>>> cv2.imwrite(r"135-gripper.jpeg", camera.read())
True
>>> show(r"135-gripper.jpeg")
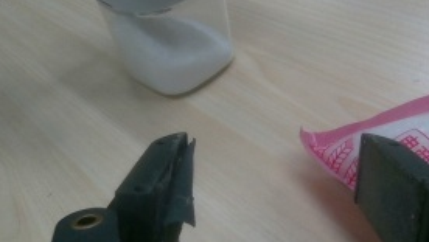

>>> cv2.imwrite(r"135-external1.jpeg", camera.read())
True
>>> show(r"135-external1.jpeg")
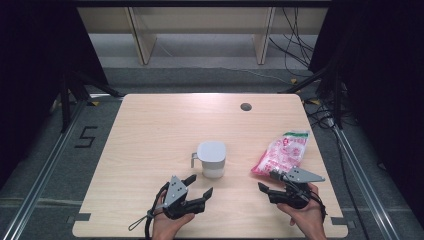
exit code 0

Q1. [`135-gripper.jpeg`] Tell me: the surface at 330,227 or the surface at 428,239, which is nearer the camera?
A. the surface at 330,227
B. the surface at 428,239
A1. B. the surface at 428,239

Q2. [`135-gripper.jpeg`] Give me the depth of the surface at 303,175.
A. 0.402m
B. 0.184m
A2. B. 0.184m

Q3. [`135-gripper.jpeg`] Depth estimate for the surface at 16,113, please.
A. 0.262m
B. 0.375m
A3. A. 0.262m

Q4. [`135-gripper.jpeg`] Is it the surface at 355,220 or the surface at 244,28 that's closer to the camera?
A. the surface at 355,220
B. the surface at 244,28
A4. A. the surface at 355,220

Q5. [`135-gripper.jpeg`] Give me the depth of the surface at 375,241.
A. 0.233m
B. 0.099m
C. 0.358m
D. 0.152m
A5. D. 0.152m

